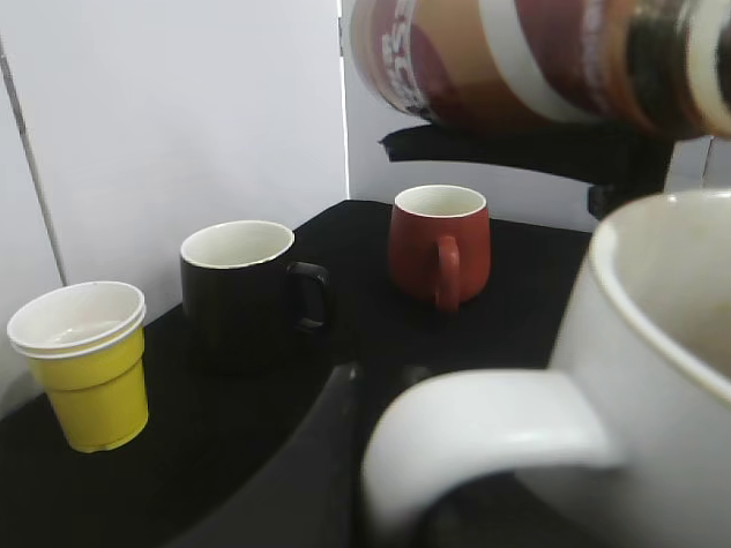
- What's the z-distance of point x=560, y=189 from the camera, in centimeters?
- The z-distance from the camera to point x=560, y=189 is 62.0 cm.
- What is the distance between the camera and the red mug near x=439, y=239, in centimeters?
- From the viewpoint of this photo, the red mug near x=439, y=239 is 45.2 cm away.
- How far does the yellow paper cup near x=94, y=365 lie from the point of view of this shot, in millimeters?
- In this image, the depth of the yellow paper cup near x=94, y=365 is roughly 318 mm.
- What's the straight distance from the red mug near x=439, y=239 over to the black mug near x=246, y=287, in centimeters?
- A string stretched from the red mug near x=439, y=239 to the black mug near x=246, y=287 would measure 15.9 cm.
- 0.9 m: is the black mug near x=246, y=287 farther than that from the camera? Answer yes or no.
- No
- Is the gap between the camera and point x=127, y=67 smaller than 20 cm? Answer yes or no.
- No
